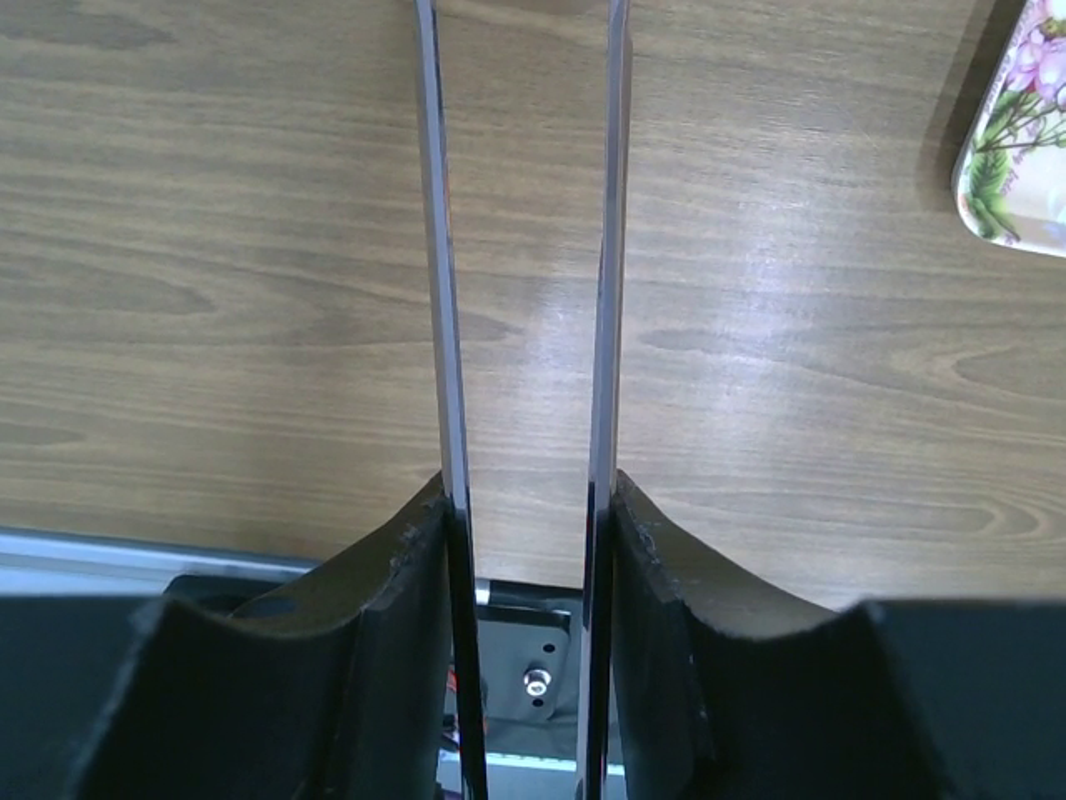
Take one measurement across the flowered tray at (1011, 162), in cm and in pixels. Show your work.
Physical span: about 6.8 cm
Edges: (1010, 42), (1010, 245)
Span in the image = 245 - 42 = 203 px
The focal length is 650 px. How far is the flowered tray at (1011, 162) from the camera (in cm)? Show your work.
Depth = focal length * physical span / span in the image = 650 * 6.8 / 203 = 21.8 cm
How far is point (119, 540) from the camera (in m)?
0.312
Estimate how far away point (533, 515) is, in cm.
30.6
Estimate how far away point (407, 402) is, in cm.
28.0
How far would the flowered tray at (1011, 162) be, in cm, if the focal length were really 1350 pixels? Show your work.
Depth = focal length * physical span / span in the image = 1350 * 6.8 / 203 = 45.2 cm
